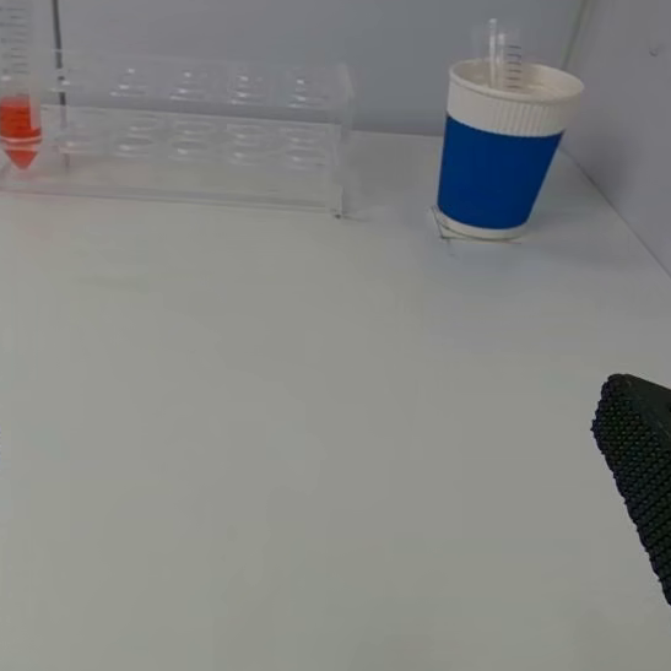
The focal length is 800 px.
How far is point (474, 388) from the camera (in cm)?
37.6
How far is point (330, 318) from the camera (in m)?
0.419
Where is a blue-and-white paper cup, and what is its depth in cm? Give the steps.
Pixel: (502, 122)
Edge pixels: (500, 238), (515, 91)
Span in pixels = sqrt((515 - 500)^2 + (238 - 91)^2) = 148 px
True span: about 8.8 cm
Distance = focal length * true span / span in pixels = 800 * 8.8 / 148 = 47.6 cm
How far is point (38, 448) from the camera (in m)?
0.326
